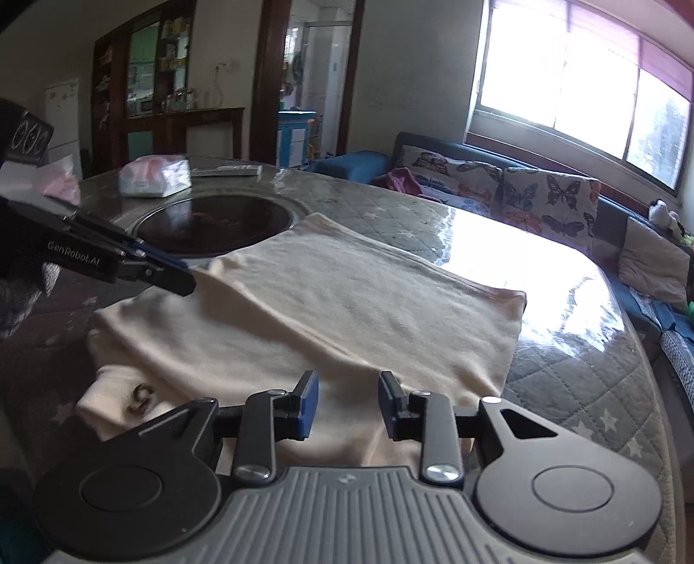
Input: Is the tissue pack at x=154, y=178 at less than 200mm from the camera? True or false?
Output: false
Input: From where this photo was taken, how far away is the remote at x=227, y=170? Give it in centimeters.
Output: around 60.7cm
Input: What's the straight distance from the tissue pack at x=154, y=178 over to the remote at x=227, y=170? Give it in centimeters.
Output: around 18.7cm
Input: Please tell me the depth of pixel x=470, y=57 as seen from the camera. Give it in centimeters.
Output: around 139.2cm
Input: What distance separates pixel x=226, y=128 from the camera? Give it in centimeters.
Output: around 217.3cm
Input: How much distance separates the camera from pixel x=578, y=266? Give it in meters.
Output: around 0.454m
